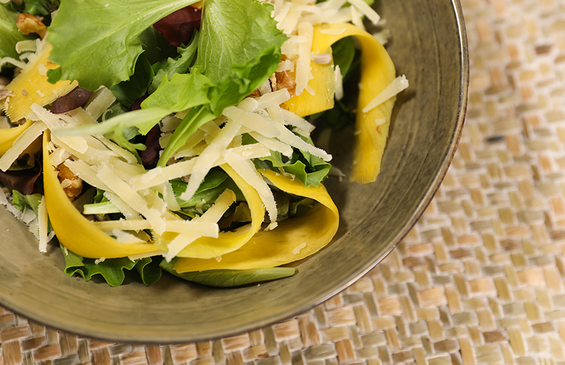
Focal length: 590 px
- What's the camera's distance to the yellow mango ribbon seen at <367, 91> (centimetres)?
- 22.3cm
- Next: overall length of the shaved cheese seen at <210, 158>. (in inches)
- 1.2in
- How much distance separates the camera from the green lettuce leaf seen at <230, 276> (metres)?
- 0.201m
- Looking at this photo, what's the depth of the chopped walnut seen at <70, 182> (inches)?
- 7.5in
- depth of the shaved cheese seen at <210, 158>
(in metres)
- 0.184m
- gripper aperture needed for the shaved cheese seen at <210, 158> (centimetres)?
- 0.5cm
